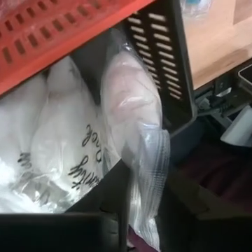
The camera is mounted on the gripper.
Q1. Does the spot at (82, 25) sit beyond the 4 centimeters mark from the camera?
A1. Yes

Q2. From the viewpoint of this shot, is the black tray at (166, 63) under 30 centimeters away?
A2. Yes

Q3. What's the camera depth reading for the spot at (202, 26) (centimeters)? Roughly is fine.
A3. 21 centimeters

